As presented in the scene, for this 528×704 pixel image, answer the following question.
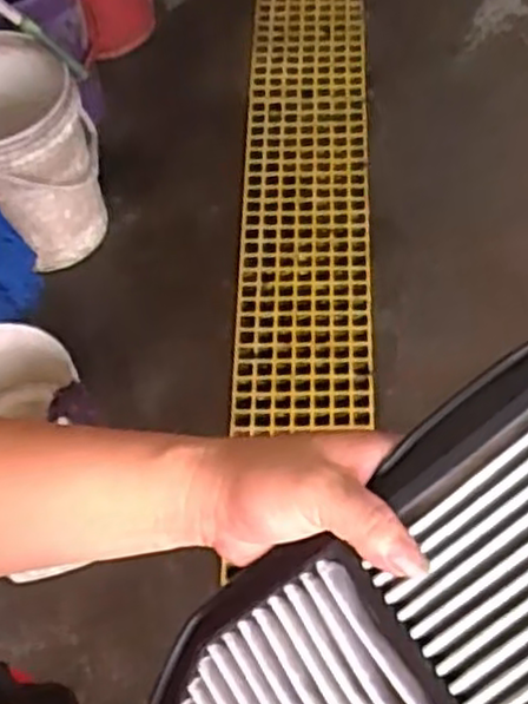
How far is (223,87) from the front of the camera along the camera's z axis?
92.57 inches

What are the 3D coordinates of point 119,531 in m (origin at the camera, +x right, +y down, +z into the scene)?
(-0.070, 0.087, 0.420)

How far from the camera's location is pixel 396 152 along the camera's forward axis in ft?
7.154

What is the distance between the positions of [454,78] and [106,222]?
0.980 metres

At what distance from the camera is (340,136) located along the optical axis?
2257mm

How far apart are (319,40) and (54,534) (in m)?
2.275

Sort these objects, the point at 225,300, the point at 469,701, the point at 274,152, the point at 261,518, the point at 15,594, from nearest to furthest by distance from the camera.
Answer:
1. the point at 469,701
2. the point at 261,518
3. the point at 15,594
4. the point at 225,300
5. the point at 274,152

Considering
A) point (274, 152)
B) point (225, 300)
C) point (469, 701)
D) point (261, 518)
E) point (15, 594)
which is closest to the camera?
point (469, 701)

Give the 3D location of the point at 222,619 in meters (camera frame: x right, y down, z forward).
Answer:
(-0.021, 0.131, 0.414)

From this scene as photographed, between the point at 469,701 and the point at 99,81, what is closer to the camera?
the point at 469,701

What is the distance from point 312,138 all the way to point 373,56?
32.4 centimetres

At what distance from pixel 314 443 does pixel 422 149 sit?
1892 millimetres

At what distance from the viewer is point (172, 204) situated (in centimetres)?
202.1

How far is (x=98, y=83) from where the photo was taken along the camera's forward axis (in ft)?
7.575

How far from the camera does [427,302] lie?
1940mm

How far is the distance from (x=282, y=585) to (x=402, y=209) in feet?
5.815

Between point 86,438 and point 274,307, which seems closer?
point 86,438

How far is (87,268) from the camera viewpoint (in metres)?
1.950

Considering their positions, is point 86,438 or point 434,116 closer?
point 86,438

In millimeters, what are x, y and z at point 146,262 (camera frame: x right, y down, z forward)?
(-249, -188, 1938)

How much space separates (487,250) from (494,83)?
0.535 meters

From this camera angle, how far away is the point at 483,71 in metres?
2.290

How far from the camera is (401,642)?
0.375m
